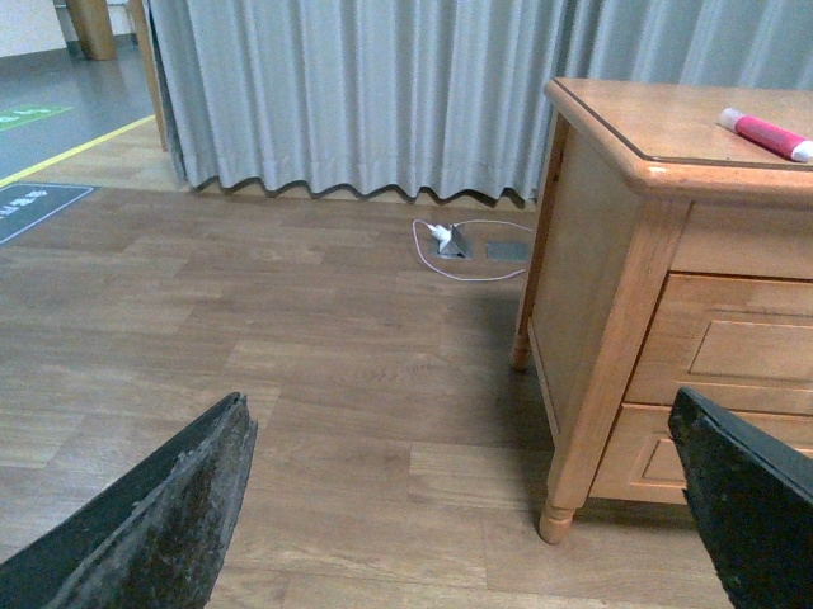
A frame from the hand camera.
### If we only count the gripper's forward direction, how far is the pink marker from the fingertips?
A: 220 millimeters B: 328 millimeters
B

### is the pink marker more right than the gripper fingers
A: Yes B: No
A

